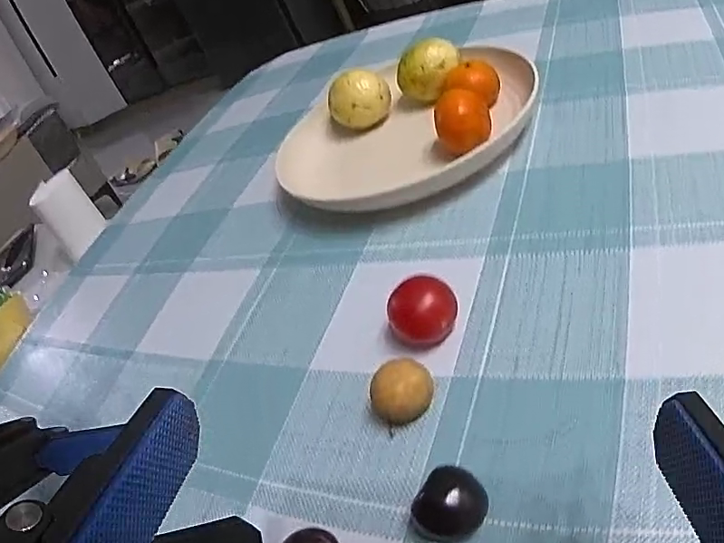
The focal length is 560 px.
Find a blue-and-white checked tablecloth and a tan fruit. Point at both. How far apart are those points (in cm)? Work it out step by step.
Blue-and-white checked tablecloth: pixel (719, 253), depth ≈ 23.1 cm
Tan fruit: pixel (401, 389), depth ≈ 21.5 cm
Gap across the image ≈ 15.3 cm
Depth gap = 23.1 - 21.5 = 1.6 cm
Straight-line distance = sqrt(gap across the image^2 + depth gap^2) = sqrt(15.3^2 + 1.6^2) = 15.4 cm
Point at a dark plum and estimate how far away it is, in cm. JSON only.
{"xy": [448, 504], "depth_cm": 17.2}
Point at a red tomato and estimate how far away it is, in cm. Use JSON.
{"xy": [421, 312], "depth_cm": 24.0}
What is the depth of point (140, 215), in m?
0.498
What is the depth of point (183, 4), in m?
2.116
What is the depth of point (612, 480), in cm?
17.7
